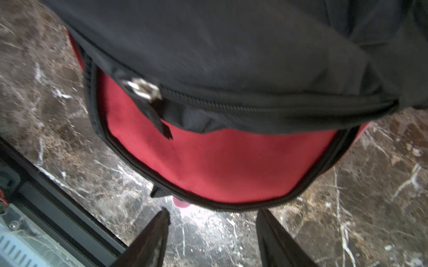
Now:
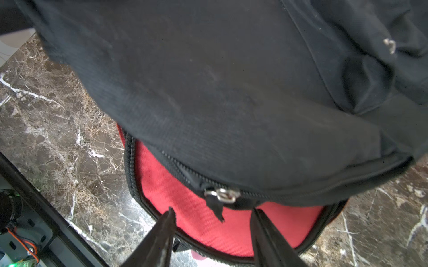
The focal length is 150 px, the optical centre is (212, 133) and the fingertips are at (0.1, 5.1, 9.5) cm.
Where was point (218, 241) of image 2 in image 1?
[198, 186]
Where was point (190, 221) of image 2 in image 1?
[166, 164]
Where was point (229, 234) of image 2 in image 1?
[210, 180]
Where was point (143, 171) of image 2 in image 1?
[110, 105]
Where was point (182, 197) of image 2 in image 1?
[158, 138]
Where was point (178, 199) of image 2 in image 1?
[153, 139]
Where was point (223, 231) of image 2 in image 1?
[204, 176]
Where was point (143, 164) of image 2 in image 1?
[108, 97]
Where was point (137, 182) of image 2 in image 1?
[101, 117]
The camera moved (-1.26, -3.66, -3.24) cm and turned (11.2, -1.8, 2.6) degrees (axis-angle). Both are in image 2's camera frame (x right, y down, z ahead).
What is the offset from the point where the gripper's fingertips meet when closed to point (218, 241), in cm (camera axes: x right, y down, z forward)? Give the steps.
Same point in image 1: (198, 186)
Lens distortion: small, but non-square pixels can throw off triangulation
Depth by eye ≈ 17.1 cm
Right of the camera ≈ 0.6 cm
Down from the camera ≈ 11.6 cm
Offset = (right, down, depth) − fingertips = (0.6, 11.6, 17.1) − (0.1, 5.1, 9.5) = (0.5, 6.5, 7.6) cm
Between the fingers? no
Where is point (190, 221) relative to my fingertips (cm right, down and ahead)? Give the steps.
Same point in image 1: (166, 164)
Lens distortion: small, but non-square pixels can throw off triangulation
Depth by eye ≈ 17.4 cm
Right of the camera ≈ -2.6 cm
Down from the camera ≈ 9.6 cm
Offset = (right, down, depth) − fingertips = (-2.6, 9.6, 17.4) − (0.1, 5.1, 9.5) = (-2.7, 4.5, 7.9) cm
Between the fingers? no
